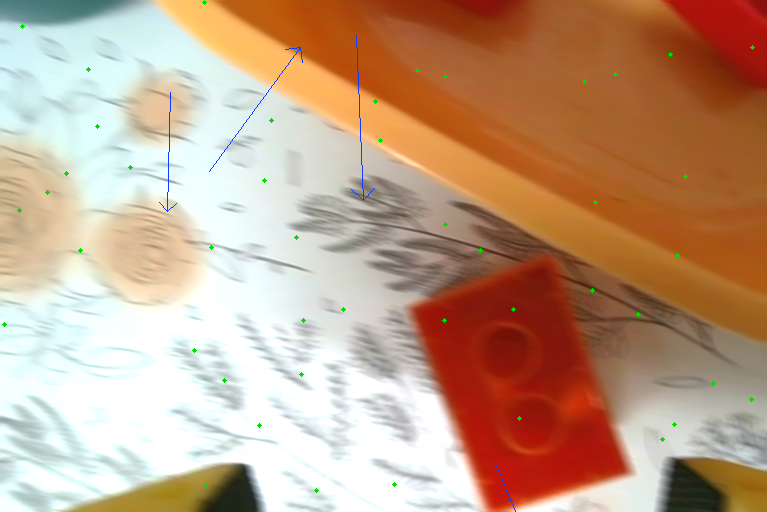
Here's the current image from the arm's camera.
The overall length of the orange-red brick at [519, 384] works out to 5 centimeters.
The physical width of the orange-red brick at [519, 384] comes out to 3 centimeters.
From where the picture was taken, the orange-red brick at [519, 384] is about 11 centimeters away.
